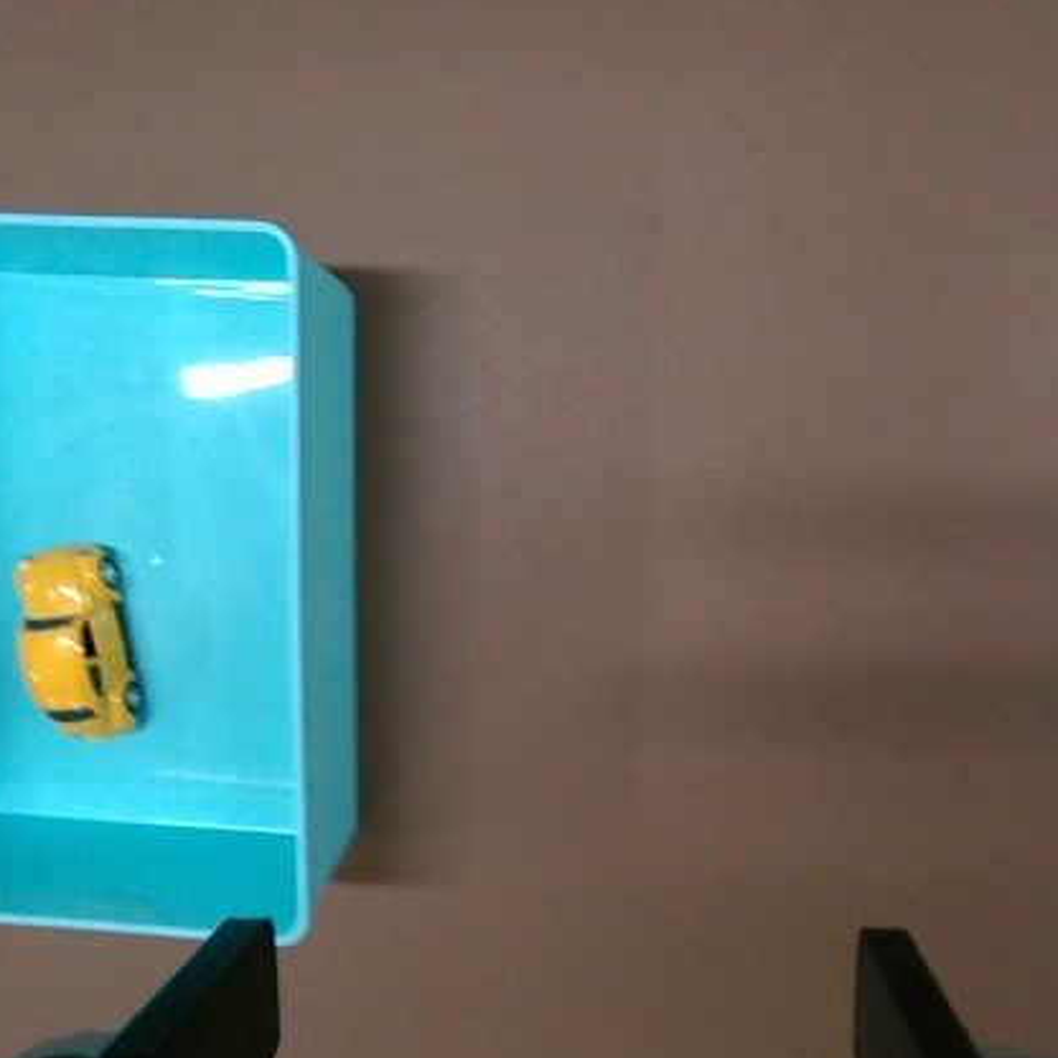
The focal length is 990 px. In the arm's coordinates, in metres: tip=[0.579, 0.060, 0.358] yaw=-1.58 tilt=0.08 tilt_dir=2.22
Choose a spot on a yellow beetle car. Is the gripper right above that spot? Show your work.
Yellow beetle car: pixel (82, 687)
Spot straight below the gripper: (655, 633)
Offset right in the image: about -0.299 m
Offset up in the image: about -0.020 m
Image right, in the arm's axes = (cos(yaw), sin(yaw)) = (cos(-1.58), sin(-1.58)) = (-0.009, -1.000)
Image up, in the arm's axes = (-sin(yaw), cos(yaw)) = (1.000, -0.009)
Move = offset right * image right + offset up * image up = -0.299 * (-0.009, -1.000) + (-0.020) * (1.000, -0.009) = (-0.017, 0.299) m
Target = tip + move = (0.579, 0.060) + (-0.017, 0.299) = (0.562, 0.359) m
Length of the move = sqrt((-0.017)^2 + 0.299^2) = 0.299 m
Lined up (within 0.02 m)? 0.299 >= 0.02, so no
